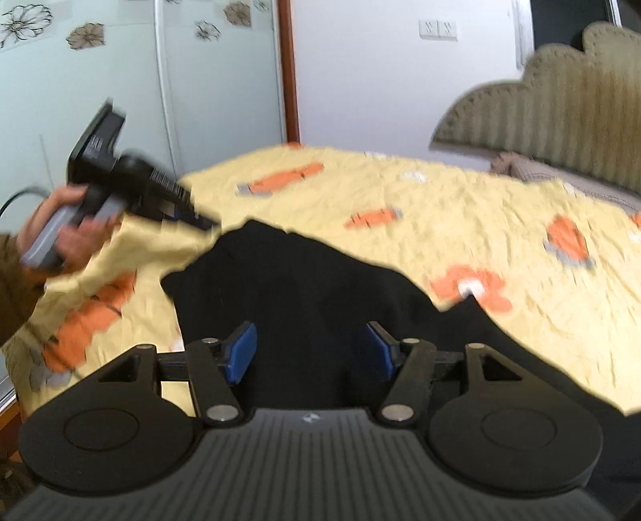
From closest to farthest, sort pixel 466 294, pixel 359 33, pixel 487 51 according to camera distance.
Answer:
pixel 466 294 → pixel 487 51 → pixel 359 33

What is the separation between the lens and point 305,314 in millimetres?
264

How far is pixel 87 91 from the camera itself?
0.60 metres

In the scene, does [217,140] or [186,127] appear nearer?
[186,127]

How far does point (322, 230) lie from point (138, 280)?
0.27m

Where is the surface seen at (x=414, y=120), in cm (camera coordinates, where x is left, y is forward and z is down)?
(-48.2, 124.0, -65.1)

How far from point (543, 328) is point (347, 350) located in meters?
0.23

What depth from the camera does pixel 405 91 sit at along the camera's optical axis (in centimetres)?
118.8

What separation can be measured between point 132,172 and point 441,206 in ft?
1.56

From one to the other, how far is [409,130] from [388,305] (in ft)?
4.21

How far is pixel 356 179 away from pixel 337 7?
1.18m

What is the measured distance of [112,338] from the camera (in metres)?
0.26

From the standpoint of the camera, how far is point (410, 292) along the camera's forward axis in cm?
27.7

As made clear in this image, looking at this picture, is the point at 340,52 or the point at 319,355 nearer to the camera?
the point at 319,355

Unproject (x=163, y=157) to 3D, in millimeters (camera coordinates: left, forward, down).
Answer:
(539, 941, -366)

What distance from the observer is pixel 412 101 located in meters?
1.20

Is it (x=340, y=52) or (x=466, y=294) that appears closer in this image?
(x=466, y=294)

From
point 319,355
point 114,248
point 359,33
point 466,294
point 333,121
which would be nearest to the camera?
point 319,355

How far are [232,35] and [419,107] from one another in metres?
0.92

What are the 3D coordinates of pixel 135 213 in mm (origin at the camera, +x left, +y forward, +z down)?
(185, 271, -47)

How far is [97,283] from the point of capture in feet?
1.13

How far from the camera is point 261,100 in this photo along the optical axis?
133.5 cm

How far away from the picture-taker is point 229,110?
3.831 ft
